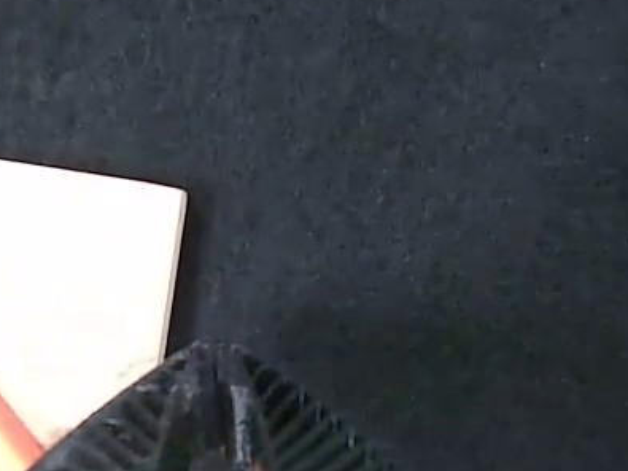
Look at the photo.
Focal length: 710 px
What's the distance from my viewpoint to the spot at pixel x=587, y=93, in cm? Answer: 14.7
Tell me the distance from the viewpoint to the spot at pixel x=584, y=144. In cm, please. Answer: 14.6
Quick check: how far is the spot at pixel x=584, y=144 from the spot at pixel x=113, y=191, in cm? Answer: 9.3
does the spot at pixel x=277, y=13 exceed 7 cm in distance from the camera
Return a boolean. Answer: true
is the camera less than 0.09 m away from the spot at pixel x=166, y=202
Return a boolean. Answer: false
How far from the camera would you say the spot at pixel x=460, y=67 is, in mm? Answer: 145
